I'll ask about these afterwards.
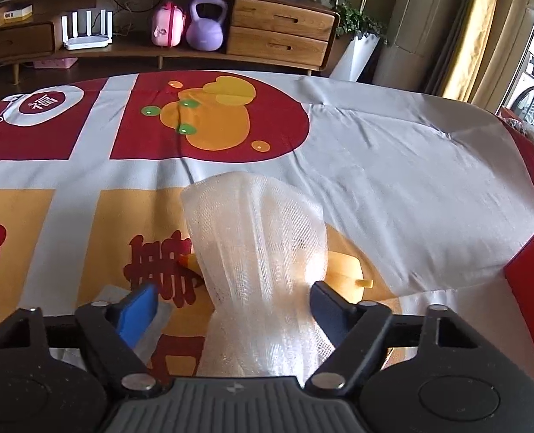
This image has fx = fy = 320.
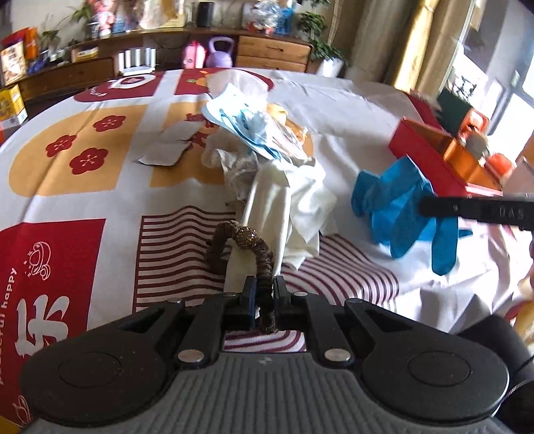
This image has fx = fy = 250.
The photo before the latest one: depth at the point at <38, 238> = 182 millimeters
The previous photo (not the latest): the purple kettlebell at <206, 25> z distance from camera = 1267 millimeters
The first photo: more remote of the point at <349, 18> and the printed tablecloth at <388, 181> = the point at <349, 18>
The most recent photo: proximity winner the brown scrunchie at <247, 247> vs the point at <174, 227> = the brown scrunchie at <247, 247>
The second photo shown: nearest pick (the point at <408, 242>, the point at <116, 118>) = the point at <408, 242>
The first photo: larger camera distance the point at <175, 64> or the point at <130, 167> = the point at <175, 64>
